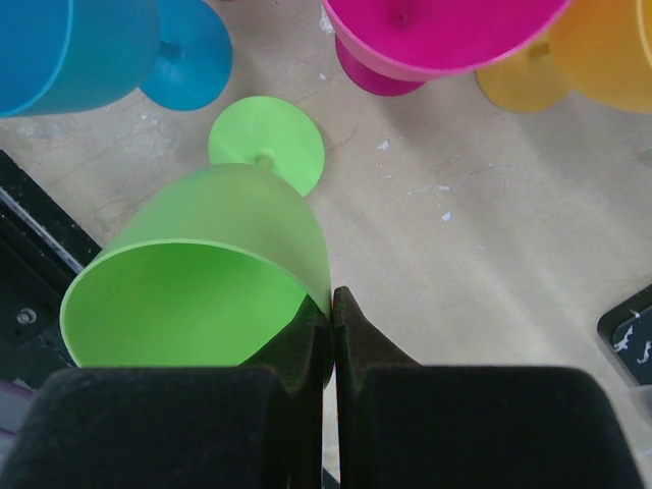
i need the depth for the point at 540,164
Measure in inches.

11.3 in

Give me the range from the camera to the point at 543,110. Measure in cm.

27.7 cm

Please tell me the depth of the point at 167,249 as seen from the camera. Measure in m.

0.166 m

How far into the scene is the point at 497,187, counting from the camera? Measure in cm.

29.5 cm

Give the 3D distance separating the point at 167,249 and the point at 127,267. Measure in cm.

2.3 cm

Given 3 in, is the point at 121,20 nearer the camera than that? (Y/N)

N

